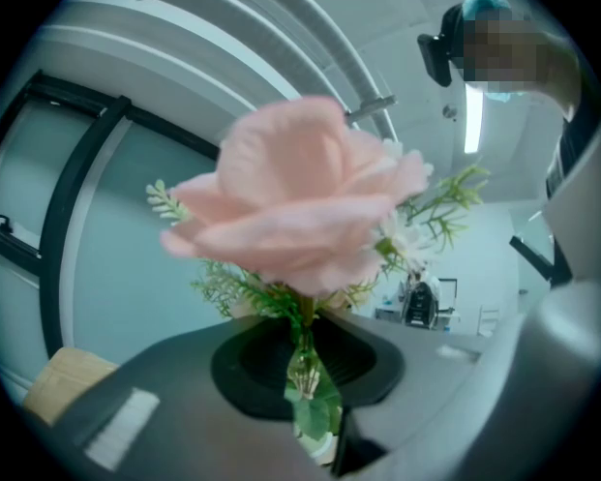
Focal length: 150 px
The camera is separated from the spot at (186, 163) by 65 cm.
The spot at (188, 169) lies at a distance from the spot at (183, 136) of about 19 cm.
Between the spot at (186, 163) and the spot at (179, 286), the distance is 69 cm.
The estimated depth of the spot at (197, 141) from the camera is 64 cm.
